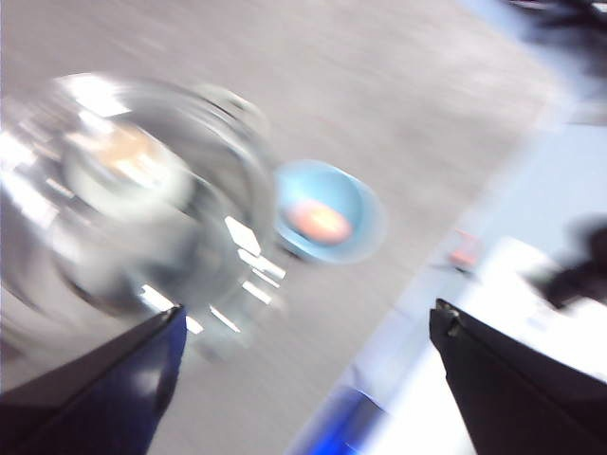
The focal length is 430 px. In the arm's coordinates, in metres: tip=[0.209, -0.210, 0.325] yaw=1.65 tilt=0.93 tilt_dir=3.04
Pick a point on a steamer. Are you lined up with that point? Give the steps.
Steamer: pixel (143, 199)
Spot straight below the gripper: (228, 433)
Gap right in the picture ≈ -0.084 m
Gap up in the picture ≈ 0.127 m
Picture right, in the arm's axes = (cos(yaw), sin(yaw)) = (cos(1.65), sin(1.65)) = (-0.079, 0.997)
Picture up, in the arm's axes = (-sin(yaw), cos(yaw)) = (-0.997, -0.079)
Move = gap right × picture right + gap up × picture up = -0.084 × (-0.079, 0.997) + 0.127 × (-0.997, -0.079) = (-0.120, -0.094) m
New position = tip + move = (0.209, -0.210) + (-0.120, -0.094) = (0.089, -0.304) m
Length of the move = √((-0.120)² + (-0.094)²) = 0.152 m
Lined up (within 0.02 m)? 0.152 ≥ 0.02, so no
